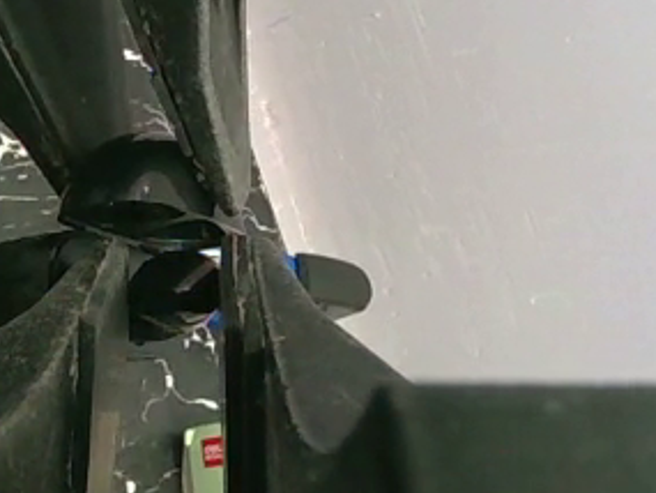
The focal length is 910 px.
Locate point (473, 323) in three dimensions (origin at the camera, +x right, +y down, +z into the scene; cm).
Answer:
(8.7, 4.6, 57.3)

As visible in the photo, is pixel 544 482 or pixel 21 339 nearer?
pixel 544 482

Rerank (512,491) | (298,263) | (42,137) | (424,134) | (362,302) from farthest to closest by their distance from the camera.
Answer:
(424,134), (362,302), (298,263), (42,137), (512,491)

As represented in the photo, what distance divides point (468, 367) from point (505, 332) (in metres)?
0.033

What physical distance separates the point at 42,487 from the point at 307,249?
0.529m

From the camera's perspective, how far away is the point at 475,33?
538 millimetres

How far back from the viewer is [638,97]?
1.681ft

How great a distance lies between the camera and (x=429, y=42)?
0.550m

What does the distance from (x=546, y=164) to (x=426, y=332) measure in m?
0.129

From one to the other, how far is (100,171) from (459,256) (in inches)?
17.07

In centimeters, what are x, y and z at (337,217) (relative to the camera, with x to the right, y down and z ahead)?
(0.5, -1.9, 59.3)

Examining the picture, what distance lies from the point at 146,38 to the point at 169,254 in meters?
0.037

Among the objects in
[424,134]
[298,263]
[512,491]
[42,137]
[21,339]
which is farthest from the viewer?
[424,134]

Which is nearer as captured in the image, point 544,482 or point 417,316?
point 544,482

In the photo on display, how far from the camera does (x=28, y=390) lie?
81 mm

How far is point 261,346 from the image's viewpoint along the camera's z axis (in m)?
0.096

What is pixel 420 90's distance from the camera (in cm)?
55.7

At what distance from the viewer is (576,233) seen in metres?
0.539

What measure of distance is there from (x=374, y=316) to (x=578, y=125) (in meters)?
0.175

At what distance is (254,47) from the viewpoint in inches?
23.34

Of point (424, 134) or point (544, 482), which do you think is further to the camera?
point (424, 134)

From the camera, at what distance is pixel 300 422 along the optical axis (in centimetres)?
7.6

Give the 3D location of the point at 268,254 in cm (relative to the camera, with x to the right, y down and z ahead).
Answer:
(-0.9, 0.1, 13.3)
